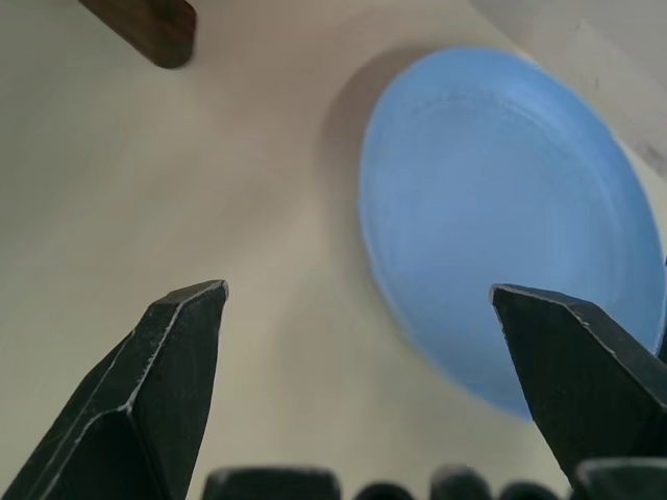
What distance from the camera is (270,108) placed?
20.0 cm

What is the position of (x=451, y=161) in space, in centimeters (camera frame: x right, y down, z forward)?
(6.9, -5.1, 22.9)

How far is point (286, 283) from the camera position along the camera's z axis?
0.180 m

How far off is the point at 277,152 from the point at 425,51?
13.5 centimetres

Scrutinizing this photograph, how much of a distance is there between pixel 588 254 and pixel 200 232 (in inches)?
9.04

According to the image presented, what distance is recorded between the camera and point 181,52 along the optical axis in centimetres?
17.8

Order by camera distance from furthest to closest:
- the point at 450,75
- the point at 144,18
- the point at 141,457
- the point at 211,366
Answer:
the point at 450,75
the point at 144,18
the point at 211,366
the point at 141,457

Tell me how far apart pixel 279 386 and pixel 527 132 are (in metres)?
0.215

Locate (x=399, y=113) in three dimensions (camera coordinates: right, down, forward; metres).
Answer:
(0.037, -0.072, 0.211)

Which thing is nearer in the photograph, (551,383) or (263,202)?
(551,383)

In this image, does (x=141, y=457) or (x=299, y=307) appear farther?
(x=299, y=307)

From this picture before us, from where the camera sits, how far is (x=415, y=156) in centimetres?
21.4

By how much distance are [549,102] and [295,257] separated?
0.196 meters

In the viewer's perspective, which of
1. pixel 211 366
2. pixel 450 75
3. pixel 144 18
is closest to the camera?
pixel 211 366

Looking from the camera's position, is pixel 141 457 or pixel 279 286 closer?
pixel 141 457

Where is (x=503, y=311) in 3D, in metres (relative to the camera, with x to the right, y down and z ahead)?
(0.042, 0.014, 0.098)

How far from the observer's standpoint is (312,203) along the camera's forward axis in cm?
19.5

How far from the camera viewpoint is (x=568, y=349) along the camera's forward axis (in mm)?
73

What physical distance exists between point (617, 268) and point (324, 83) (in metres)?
0.208

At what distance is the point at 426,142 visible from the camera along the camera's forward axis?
0.220 metres

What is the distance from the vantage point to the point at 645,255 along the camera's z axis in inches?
9.77

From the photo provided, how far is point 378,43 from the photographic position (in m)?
0.242

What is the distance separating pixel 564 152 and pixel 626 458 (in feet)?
0.812
